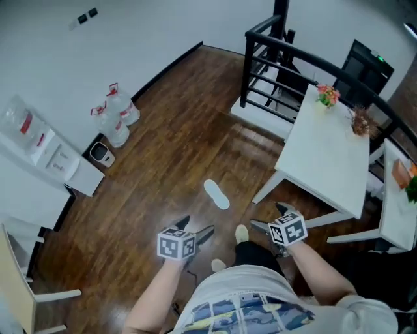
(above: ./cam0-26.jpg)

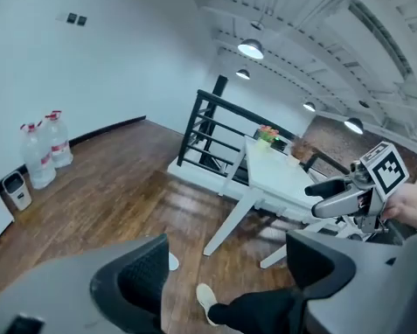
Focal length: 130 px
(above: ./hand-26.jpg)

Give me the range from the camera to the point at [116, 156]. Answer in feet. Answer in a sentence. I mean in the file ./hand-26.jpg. From the lens, the point at [116, 156] is about 5.2 feet away.
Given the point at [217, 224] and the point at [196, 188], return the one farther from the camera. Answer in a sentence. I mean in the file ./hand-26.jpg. When the point at [217, 224] and the point at [196, 188] are compared by camera distance, the farther is the point at [196, 188].
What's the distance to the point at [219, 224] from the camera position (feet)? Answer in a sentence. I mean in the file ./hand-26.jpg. Measured from the camera, the point at [219, 224] is 4.2 feet away.
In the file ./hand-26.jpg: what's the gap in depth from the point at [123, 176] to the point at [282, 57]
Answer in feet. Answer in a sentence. The difference in camera distance, the point at [282, 57] minus the point at [123, 176], is 6.5 feet.
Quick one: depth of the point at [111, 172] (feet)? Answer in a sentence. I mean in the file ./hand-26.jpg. The distance from the camera to the point at [111, 172] comes out to 4.4 feet.
